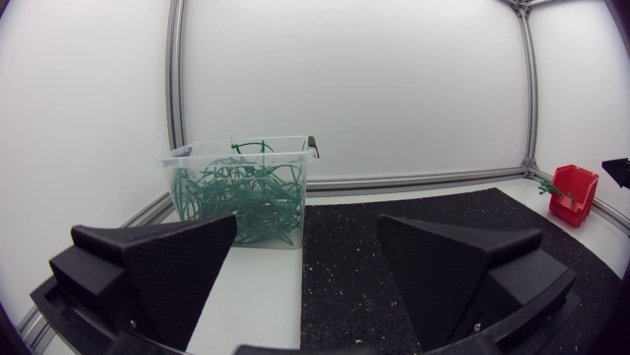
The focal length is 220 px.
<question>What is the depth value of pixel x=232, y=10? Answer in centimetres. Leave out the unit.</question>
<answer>52.5</answer>
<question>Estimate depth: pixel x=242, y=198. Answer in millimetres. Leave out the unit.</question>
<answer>341</answer>
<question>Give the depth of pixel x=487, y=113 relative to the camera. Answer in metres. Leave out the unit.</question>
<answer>0.590</answer>
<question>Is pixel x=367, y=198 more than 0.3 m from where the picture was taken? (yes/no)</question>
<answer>yes</answer>
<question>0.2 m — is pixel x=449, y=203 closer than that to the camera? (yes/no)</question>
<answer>no</answer>
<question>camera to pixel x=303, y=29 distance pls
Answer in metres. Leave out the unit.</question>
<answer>0.543</answer>
